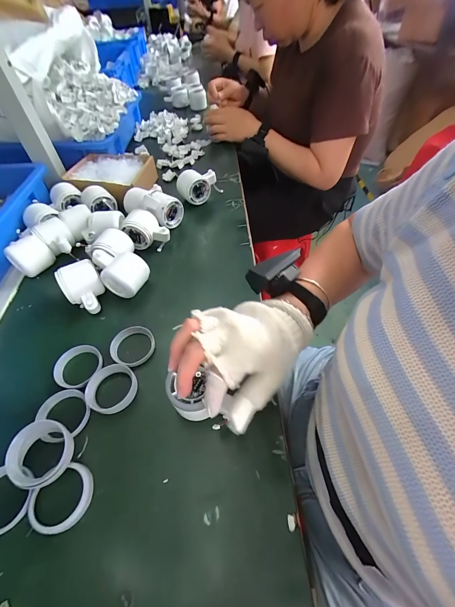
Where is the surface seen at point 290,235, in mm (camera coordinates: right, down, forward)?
(230, -249, 988)

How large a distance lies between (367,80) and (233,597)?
3.061 ft

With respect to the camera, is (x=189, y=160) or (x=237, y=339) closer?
(x=237, y=339)

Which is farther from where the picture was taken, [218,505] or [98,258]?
[98,258]

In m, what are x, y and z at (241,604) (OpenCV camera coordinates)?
(0.012, 0.253, 0.227)

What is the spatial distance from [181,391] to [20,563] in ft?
0.689

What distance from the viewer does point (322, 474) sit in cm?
32.1

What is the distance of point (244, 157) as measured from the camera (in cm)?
75.0

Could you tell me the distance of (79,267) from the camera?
1.359ft

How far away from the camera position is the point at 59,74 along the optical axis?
0.653m

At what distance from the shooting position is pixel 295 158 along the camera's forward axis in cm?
75.1

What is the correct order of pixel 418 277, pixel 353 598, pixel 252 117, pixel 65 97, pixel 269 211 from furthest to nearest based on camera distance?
pixel 269 211
pixel 252 117
pixel 65 97
pixel 353 598
pixel 418 277

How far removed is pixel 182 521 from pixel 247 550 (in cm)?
6.5

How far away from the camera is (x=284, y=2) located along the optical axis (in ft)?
2.127

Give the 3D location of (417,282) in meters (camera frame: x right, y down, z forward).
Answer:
(0.150, -0.017, 0.212)

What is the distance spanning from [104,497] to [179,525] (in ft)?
0.268

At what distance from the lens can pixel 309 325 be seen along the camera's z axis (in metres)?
0.294

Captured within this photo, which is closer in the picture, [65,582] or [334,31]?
[65,582]

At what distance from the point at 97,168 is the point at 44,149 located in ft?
0.347

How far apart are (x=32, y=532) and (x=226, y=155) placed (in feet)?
2.766

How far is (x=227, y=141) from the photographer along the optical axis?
0.805m

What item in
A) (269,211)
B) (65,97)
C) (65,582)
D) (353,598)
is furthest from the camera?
(269,211)

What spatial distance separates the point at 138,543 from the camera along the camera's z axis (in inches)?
9.77
